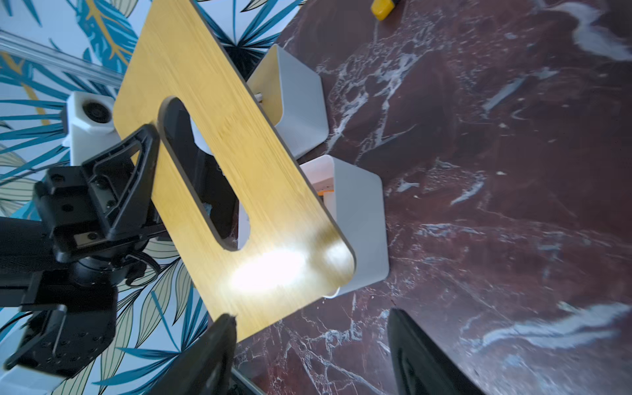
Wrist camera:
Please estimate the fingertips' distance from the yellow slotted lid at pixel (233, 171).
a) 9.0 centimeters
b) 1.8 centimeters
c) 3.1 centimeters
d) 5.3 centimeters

a

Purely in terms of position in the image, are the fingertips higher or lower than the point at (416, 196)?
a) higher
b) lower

b

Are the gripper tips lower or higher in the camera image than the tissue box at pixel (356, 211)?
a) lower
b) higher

a

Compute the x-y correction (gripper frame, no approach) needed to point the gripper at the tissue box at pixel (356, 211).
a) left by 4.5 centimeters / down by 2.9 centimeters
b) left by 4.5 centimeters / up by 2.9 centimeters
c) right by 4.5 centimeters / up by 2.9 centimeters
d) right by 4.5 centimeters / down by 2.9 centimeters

d

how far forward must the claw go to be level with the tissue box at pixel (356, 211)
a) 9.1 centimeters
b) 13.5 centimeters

b

